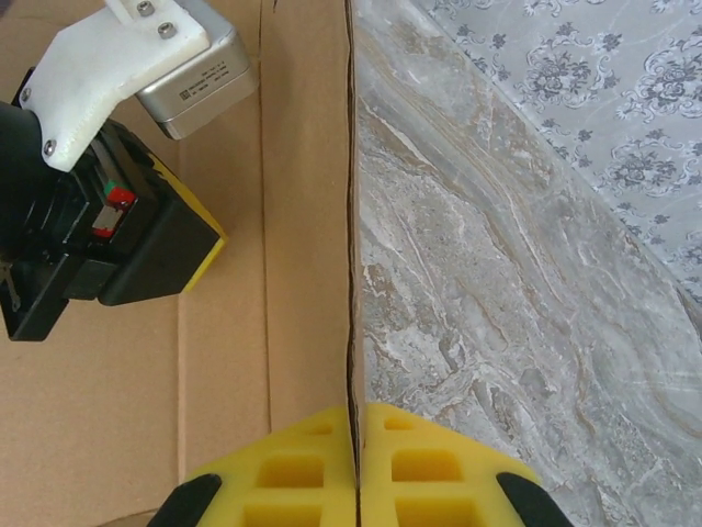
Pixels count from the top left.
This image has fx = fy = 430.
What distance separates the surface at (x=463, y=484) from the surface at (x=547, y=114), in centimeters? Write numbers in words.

Forty-one centimetres

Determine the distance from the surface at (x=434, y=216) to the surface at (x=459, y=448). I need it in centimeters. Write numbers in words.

Twenty-seven centimetres

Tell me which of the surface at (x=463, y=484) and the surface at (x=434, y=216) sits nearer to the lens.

The surface at (x=463, y=484)

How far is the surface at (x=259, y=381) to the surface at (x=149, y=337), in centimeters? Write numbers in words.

Six centimetres

